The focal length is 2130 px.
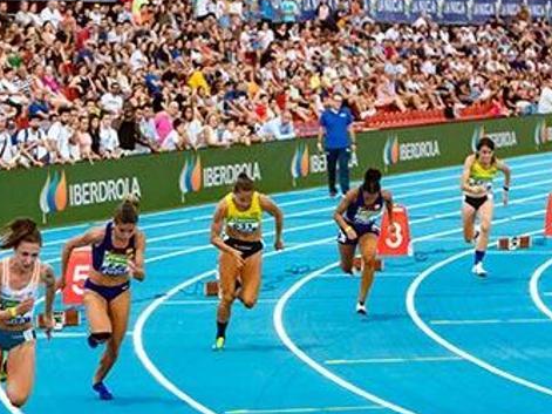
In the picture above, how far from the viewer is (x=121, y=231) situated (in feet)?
55.8

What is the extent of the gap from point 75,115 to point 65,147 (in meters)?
0.52

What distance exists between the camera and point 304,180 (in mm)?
41092

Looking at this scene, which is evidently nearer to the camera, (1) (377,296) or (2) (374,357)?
(2) (374,357)

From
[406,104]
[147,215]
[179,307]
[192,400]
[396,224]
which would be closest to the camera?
[192,400]

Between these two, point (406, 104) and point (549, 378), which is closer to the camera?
point (549, 378)

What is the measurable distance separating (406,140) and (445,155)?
2.24m

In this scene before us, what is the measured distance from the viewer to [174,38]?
132ft

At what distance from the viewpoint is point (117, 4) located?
41.8 m

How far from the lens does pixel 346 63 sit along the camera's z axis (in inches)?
1833

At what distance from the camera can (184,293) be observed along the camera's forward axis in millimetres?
24942

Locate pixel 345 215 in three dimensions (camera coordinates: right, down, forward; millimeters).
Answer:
(741, 88, 22910)

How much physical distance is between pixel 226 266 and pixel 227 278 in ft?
0.42

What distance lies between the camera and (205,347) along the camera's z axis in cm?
2044

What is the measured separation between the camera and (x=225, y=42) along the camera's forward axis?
140 ft

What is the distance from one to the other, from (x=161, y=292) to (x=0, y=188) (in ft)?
21.9

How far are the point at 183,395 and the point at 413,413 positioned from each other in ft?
6.59

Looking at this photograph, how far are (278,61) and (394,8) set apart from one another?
11.0 meters

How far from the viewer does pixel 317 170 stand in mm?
41729

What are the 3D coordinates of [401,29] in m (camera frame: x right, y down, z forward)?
(3.11, -4.39, 53.04)

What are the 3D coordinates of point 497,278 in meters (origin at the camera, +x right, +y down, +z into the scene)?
(2.74, 0.88, 26.46)

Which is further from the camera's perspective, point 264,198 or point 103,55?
point 103,55

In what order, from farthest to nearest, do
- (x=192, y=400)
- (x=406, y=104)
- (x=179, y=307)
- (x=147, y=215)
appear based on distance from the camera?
(x=406, y=104)
(x=147, y=215)
(x=179, y=307)
(x=192, y=400)
